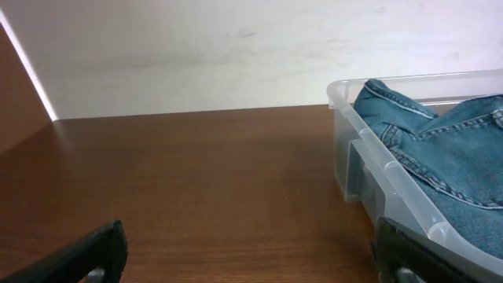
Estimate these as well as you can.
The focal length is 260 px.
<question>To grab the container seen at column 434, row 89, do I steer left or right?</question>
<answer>right</answer>
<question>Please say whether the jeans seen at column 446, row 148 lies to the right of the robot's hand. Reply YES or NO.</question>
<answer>YES</answer>
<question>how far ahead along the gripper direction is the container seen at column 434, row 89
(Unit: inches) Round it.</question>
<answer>around 10 inches</answer>
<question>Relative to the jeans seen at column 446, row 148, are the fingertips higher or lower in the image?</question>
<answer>lower</answer>
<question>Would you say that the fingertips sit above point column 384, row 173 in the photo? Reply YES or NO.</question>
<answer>NO</answer>
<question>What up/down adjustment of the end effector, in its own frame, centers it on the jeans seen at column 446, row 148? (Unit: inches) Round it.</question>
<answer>down: 2 inches</answer>
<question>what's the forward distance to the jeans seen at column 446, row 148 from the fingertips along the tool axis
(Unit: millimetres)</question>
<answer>around 165 millimetres</answer>
